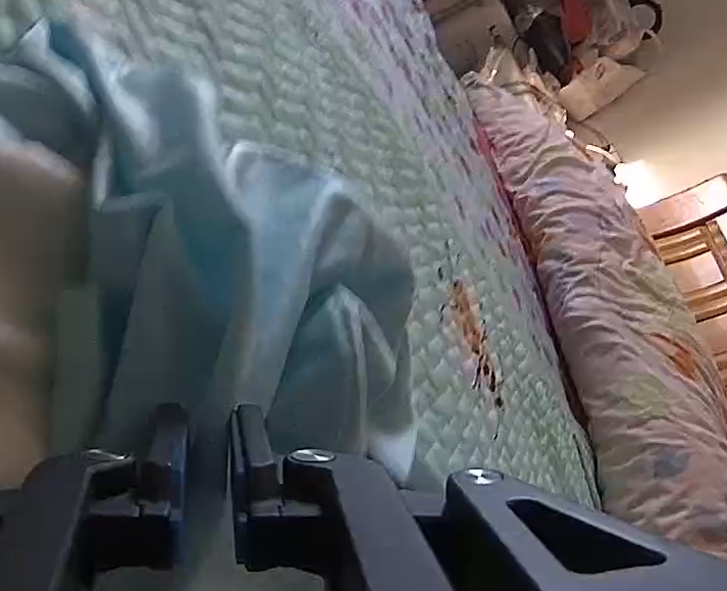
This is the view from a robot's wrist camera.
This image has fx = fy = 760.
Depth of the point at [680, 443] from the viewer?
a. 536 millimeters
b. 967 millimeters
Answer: b
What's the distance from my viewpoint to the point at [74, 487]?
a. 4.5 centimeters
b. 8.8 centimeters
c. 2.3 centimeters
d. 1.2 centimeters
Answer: b
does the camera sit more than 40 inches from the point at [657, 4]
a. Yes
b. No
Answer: a
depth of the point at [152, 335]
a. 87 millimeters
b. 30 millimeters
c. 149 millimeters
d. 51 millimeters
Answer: c
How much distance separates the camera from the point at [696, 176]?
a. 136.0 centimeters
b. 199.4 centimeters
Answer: b
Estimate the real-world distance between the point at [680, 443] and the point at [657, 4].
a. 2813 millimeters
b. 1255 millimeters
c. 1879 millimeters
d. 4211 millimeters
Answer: c
